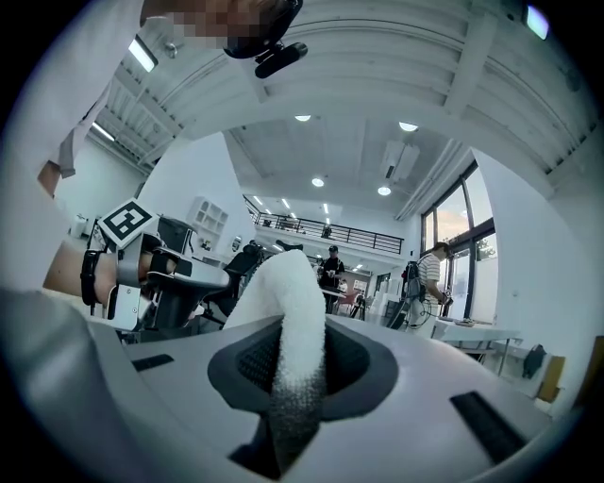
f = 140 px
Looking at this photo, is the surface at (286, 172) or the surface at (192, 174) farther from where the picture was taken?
surface at (286, 172)
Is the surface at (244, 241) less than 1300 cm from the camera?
yes
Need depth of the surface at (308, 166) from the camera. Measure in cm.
667
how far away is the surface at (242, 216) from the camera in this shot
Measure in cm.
509
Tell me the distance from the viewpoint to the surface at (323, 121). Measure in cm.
431
